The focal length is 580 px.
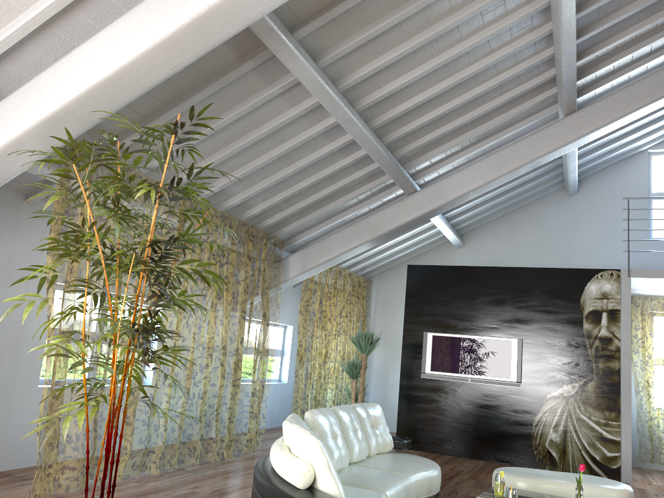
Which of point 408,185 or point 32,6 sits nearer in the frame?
point 32,6

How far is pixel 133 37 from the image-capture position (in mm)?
3161

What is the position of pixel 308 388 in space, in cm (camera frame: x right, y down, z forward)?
(-71, 430, 1777)

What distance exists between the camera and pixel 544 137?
653 cm

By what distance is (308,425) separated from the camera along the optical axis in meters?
3.89

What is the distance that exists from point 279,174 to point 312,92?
1592 mm

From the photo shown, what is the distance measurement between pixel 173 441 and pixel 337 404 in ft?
23.2

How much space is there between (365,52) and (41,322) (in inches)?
144

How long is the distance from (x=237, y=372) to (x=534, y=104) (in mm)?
9494

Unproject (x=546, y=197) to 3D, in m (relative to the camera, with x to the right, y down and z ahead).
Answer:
(3.57, -0.86, 9.59)

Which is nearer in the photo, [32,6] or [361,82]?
[32,6]

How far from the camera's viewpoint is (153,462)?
819cm

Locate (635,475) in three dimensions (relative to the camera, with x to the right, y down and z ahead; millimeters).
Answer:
(3967, 2965, 7524)

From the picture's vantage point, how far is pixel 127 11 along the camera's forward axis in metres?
3.24

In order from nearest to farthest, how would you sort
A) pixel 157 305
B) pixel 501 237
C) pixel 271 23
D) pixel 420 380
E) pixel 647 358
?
pixel 157 305
pixel 271 23
pixel 420 380
pixel 501 237
pixel 647 358

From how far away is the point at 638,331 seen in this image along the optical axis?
1321 cm

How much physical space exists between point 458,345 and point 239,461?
11.3 feet

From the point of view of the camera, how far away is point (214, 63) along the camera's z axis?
13.9 ft

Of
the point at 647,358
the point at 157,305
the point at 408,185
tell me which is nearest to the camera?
the point at 157,305

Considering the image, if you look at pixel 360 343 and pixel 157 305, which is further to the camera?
pixel 360 343

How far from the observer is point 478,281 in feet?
26.5

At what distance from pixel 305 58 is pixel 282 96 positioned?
728mm

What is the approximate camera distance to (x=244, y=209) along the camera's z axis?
6.53 metres
